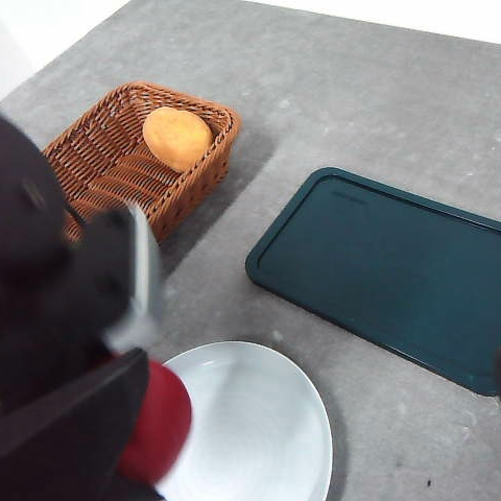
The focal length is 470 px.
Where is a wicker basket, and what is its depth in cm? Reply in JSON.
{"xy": [104, 168], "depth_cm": 58.1}
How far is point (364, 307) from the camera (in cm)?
42.7
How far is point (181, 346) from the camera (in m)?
0.437
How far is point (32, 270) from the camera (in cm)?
17.6
